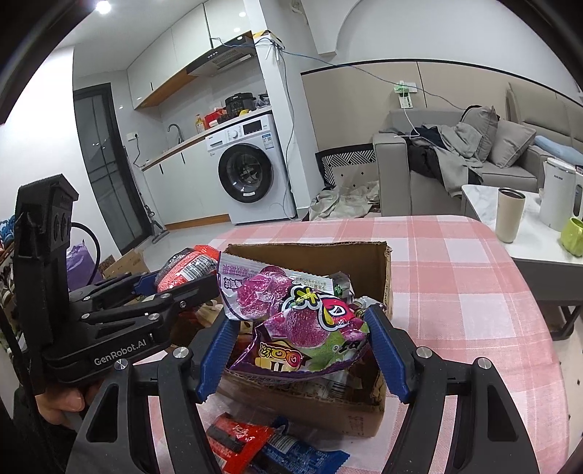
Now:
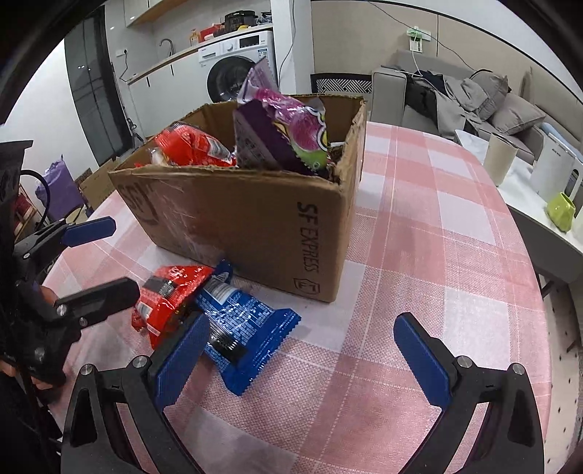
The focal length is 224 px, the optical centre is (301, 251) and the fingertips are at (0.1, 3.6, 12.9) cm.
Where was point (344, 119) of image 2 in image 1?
[370, 266]
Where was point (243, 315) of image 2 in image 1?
[304, 461]
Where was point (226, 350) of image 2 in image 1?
out of view
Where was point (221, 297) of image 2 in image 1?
[284, 448]
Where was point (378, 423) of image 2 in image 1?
out of view
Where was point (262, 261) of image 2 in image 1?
[316, 422]
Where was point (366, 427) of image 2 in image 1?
out of view
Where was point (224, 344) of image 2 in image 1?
out of view
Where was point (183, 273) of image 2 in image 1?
[248, 433]
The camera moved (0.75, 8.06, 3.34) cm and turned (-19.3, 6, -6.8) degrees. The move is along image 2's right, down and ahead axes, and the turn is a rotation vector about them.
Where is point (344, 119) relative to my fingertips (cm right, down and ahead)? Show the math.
Match in image 1: (370, 266)
Lens distortion: too large to triangulate
Depth ≈ 20.5 cm
Right of the camera ≈ 4.5 cm
Down from the camera ≈ -14.0 cm
From the fingertips = (right, down, depth) - fingertips = (4.5, -14.0, 20.5) - (0.1, 3.6, 12.9) = (4.4, -17.6, 7.6) cm
Between the fingers? no
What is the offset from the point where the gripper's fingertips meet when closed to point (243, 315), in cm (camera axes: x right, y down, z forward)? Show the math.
Match in image 1: (304, 461)
Lens distortion: too large to triangulate
Depth ≈ 14.4 cm
Right of the camera ≈ -4.0 cm
Down from the camera ≈ 4.3 cm
From the fingertips = (right, down, depth) - fingertips = (-4.0, 4.3, 14.4) - (0.1, 3.6, 12.9) = (-4.1, 0.7, 1.5) cm
Between the fingers? maybe
